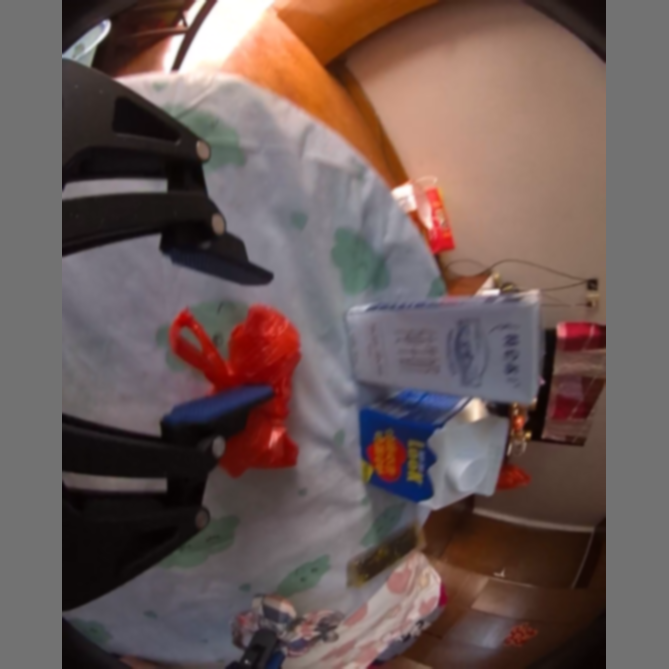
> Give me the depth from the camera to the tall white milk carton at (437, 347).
About 5.4 in
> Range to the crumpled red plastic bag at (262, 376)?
About 4.5 in
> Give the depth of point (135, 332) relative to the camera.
About 3.8 in
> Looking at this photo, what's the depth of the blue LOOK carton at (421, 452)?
About 6.3 in
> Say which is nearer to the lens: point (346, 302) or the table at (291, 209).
The table at (291, 209)
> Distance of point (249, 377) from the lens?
About 4.4 in
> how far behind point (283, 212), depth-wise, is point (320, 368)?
About 1.1 in
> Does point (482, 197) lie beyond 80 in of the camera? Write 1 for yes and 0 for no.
0
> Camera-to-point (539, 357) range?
About 3.9 in
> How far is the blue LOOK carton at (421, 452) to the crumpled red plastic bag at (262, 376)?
About 4.8 in
